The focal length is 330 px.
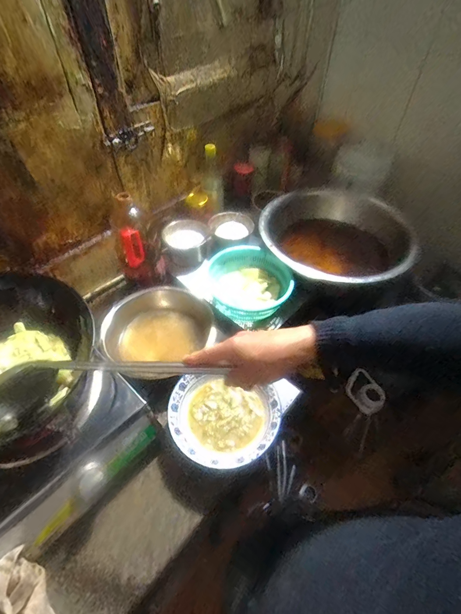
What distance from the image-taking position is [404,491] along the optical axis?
0.50 m

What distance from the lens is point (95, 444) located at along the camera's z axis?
576 mm

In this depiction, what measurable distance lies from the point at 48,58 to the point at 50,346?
0.52m

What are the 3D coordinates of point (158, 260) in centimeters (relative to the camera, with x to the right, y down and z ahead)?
(-19.3, -12.6, 88.1)

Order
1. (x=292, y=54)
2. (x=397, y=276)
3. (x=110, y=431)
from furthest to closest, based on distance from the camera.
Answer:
(x=292, y=54) → (x=397, y=276) → (x=110, y=431)

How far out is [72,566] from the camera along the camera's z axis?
542 mm

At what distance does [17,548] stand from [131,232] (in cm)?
61.7

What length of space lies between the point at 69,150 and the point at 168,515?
0.75 m

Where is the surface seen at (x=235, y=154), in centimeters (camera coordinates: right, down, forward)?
(1.9, -52.2, 111.9)

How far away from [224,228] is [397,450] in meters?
0.74

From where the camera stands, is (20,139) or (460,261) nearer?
(20,139)

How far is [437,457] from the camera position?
46.5 centimetres

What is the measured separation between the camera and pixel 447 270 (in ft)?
3.73

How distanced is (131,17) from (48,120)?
26.5 cm

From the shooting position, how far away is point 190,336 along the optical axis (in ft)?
2.74

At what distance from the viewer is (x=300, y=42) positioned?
0.99 metres

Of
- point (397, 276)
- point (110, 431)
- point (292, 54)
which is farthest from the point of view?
point (292, 54)

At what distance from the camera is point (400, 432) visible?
0.50 m

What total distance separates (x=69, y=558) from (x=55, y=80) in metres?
0.84

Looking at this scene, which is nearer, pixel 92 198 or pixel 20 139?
pixel 20 139

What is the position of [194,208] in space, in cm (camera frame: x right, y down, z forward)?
(-11.0, -30.0, 99.1)

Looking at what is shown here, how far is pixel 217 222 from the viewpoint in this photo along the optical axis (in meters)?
1.02
